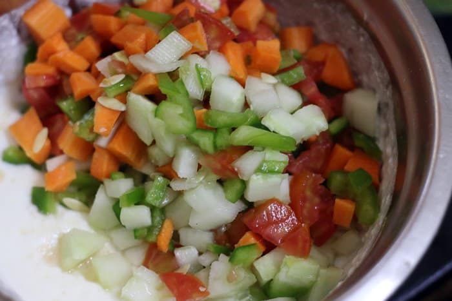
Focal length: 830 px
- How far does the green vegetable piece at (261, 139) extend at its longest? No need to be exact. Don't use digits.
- two centimetres
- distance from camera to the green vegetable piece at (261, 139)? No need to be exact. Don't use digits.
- twenty-six centimetres
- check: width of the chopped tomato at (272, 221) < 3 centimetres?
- yep
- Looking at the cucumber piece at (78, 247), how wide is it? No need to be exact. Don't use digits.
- one centimetre
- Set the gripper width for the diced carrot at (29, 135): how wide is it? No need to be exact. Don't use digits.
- one centimetre
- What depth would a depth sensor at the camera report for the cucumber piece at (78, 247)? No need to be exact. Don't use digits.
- twenty-seven centimetres
